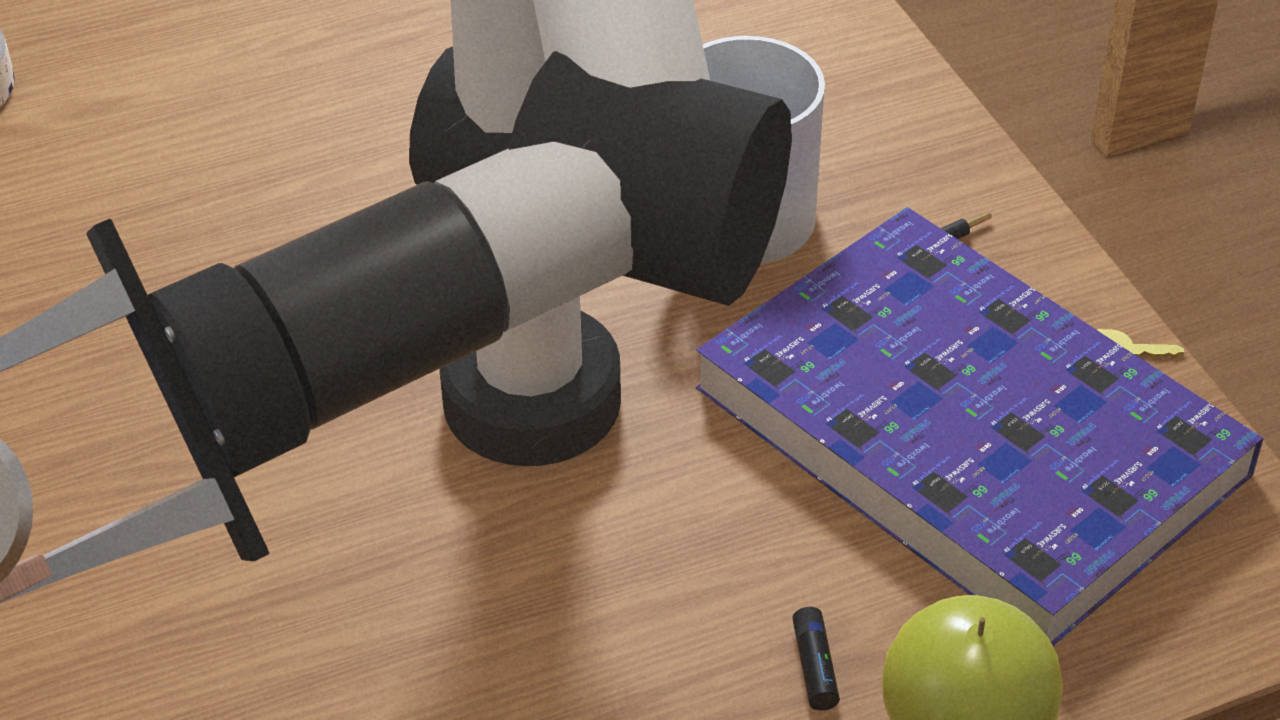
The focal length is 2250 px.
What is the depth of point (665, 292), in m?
1.223
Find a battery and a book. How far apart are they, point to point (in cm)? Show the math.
Battery: at (815, 659), depth: about 103.1 cm
Book: at (978, 421), depth: about 111.5 cm
Gap across the image: about 13.8 cm
Depth gap = 111.5 - 103.1 = 8.4 cm
Total distance = sqrt(gap across the image^2 + depth gap^2) = sqrt(13.8^2 + 8.4^2) = 16.2 cm
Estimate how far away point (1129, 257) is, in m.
2.624
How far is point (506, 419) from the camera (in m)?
1.111
